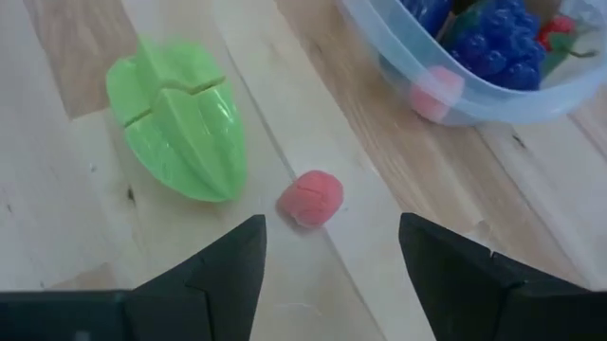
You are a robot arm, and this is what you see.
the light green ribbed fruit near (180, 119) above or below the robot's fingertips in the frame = above
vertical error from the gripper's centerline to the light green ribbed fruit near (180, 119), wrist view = up by 3.2 cm
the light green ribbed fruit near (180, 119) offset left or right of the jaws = left by 6.1 cm
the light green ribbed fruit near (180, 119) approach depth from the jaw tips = 2.8 cm
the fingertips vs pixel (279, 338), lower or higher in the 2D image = higher
